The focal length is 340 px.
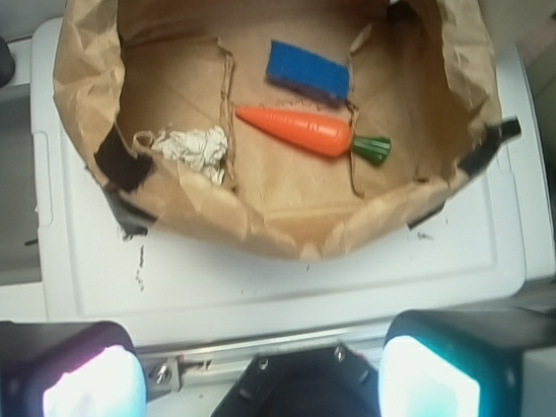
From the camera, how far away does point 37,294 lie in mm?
272

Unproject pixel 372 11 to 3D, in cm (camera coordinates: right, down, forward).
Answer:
(8.3, -17.1, 29.4)

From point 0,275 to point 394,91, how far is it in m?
0.39

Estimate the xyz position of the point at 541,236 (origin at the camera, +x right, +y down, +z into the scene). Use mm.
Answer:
(239, 25, 302)

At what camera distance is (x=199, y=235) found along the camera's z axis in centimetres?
17.2

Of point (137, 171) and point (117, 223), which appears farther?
point (117, 223)

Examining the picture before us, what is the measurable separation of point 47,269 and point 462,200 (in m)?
0.36

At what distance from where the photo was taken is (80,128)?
0.540 feet

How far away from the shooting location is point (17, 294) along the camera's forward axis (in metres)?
0.27

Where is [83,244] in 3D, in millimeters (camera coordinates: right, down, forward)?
(-164, 30, 268)

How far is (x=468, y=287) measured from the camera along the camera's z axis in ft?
0.95

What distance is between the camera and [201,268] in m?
0.27

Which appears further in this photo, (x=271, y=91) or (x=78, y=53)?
(x=271, y=91)

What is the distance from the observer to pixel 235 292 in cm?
27.3

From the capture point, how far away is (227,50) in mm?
280

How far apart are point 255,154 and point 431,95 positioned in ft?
0.50

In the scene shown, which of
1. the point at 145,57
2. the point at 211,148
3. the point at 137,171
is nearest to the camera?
the point at 137,171

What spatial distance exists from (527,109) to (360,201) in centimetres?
18.9

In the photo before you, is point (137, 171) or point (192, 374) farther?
point (192, 374)

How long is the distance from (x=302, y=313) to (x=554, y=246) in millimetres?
243

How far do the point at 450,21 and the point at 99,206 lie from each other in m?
0.28

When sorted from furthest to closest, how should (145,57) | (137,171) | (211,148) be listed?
(145,57) → (211,148) → (137,171)

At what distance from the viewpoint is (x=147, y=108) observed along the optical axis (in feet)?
0.91
